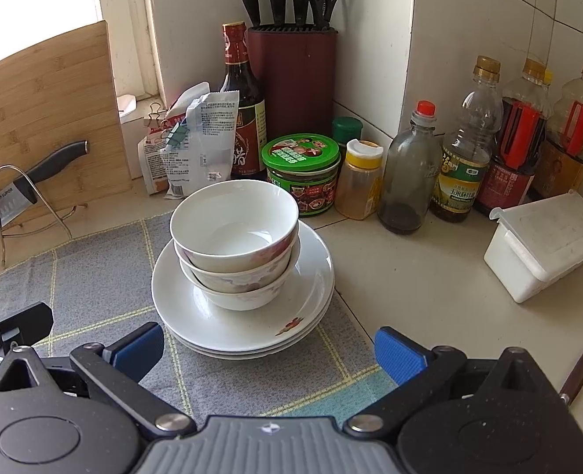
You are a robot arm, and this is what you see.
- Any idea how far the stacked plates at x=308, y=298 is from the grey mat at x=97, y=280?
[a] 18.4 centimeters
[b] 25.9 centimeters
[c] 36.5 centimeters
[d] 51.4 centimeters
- [b]
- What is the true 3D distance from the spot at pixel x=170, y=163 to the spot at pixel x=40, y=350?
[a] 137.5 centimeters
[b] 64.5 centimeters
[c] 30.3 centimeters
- [c]
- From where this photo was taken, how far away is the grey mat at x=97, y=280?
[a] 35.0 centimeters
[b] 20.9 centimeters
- [a]
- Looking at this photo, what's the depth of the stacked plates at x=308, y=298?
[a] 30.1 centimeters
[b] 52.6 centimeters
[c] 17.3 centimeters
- [a]
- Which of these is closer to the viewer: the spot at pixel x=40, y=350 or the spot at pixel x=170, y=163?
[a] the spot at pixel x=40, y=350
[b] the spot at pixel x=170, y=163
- [a]
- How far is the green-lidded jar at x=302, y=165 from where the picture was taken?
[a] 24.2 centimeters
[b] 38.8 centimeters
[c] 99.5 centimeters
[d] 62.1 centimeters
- [b]
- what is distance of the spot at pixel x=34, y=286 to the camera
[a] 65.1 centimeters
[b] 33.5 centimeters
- [b]
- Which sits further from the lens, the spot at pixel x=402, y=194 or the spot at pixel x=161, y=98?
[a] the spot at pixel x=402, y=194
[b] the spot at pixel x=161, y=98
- [b]
